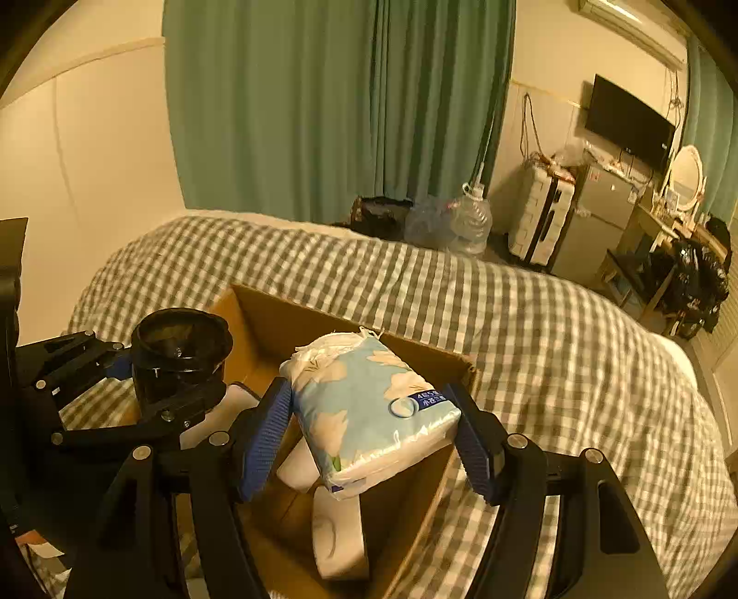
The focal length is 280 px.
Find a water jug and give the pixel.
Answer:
(470, 222)

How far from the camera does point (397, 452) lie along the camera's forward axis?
0.08 meters

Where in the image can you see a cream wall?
(92,138)

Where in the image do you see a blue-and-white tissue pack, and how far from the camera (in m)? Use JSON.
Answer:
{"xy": [373, 405], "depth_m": 0.094}

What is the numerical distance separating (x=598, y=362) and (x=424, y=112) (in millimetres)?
2016

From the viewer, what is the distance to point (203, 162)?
0.73m

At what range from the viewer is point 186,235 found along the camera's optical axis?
32.8 centimetres

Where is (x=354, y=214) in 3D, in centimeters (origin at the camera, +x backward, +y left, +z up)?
(-184.8, 9.7, 64.9)

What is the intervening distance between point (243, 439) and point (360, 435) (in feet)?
0.12

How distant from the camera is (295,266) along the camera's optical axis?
13.47 inches

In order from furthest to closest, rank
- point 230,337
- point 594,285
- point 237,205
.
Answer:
1. point 594,285
2. point 237,205
3. point 230,337

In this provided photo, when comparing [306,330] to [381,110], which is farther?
[381,110]

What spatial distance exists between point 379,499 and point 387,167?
2178mm

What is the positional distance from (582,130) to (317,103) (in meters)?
1.67

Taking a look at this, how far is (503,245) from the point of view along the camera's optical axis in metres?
1.76

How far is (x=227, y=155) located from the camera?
0.83m

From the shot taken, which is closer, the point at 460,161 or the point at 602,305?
the point at 602,305

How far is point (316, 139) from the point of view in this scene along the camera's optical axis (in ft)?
4.18

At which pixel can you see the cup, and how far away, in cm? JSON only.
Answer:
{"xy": [178, 355], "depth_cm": 12.5}

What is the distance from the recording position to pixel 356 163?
178.2cm

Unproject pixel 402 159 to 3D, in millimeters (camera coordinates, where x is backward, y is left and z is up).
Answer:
(-1913, -252, 1131)
